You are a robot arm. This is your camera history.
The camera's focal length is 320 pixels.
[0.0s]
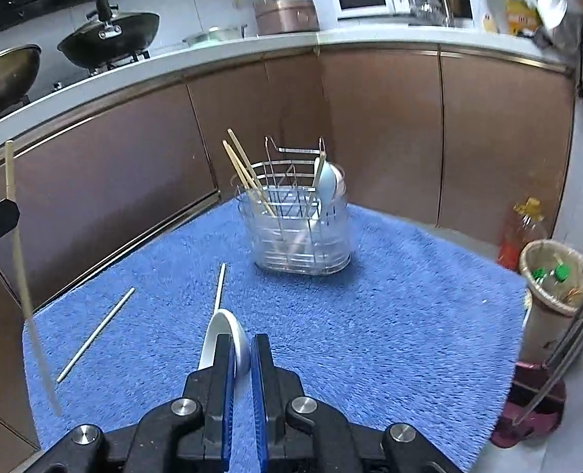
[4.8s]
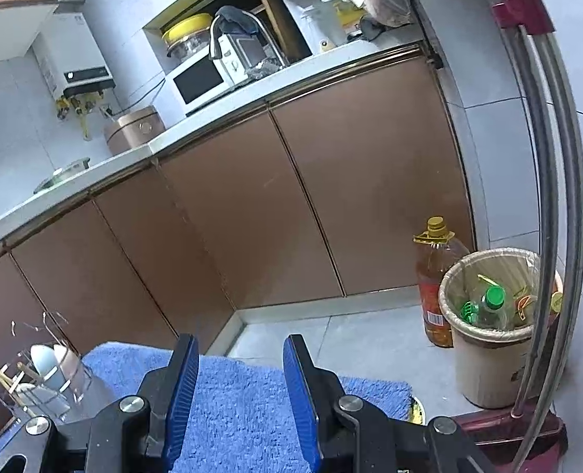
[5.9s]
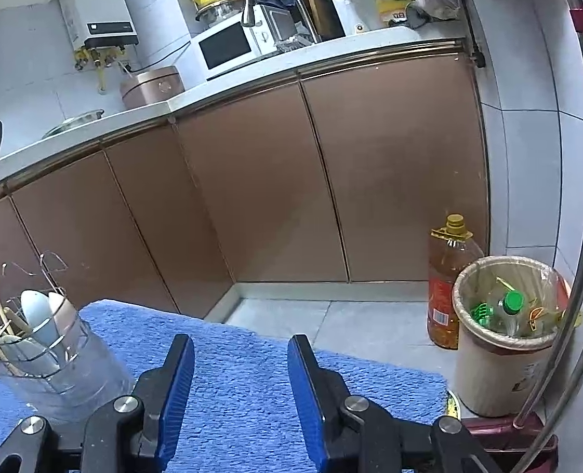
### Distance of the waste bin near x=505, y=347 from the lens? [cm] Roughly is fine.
42 cm

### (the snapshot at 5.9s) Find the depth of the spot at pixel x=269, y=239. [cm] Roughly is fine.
106 cm

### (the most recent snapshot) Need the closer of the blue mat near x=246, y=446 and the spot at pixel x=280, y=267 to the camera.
the blue mat near x=246, y=446

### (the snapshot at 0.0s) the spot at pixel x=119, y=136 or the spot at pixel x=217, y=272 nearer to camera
the spot at pixel x=217, y=272

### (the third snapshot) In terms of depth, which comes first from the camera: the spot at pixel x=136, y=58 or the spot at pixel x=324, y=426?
the spot at pixel x=324, y=426

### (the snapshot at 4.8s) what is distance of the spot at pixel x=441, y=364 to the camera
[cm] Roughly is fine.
74 cm

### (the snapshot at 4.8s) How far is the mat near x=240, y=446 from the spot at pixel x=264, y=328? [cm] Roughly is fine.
97 cm

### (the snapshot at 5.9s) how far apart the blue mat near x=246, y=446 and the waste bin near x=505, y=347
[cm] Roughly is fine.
45 cm

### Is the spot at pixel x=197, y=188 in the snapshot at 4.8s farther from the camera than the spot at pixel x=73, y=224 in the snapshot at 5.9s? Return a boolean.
true

